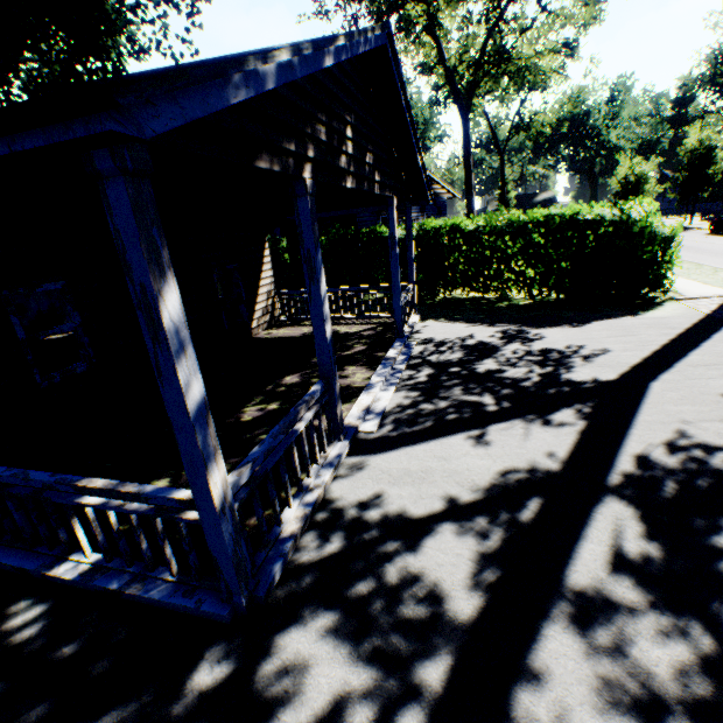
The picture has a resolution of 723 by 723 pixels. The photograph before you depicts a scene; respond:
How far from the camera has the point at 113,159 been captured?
1.98m

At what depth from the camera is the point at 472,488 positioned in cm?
443

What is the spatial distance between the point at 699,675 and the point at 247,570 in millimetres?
3304

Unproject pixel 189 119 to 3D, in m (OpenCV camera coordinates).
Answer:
(-0.83, -1.16, 1.79)

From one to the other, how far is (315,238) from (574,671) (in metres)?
4.56

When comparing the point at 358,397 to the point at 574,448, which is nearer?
the point at 574,448

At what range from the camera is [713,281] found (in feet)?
41.4

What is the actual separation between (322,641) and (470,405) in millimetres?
4297

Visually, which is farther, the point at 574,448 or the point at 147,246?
the point at 574,448

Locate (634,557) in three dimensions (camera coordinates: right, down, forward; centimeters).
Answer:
(246, 177, 336)

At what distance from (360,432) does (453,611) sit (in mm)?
2946

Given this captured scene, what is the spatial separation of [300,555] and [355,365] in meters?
5.06

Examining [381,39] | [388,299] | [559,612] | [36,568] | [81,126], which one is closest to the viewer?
[81,126]

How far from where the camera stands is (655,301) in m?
11.4

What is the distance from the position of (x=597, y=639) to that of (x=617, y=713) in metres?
0.46

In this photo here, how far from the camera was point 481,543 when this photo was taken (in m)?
3.68

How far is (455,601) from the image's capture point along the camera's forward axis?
3158 millimetres

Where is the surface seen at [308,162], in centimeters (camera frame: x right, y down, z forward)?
(-61, -228, 427)

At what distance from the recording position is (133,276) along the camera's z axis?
88.5 inches

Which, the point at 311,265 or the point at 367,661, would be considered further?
the point at 311,265

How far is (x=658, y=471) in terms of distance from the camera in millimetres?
4372

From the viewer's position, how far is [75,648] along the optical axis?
3110 millimetres

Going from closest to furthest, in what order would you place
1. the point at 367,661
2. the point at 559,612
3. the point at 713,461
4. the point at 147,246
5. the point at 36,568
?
the point at 147,246 → the point at 367,661 → the point at 559,612 → the point at 36,568 → the point at 713,461
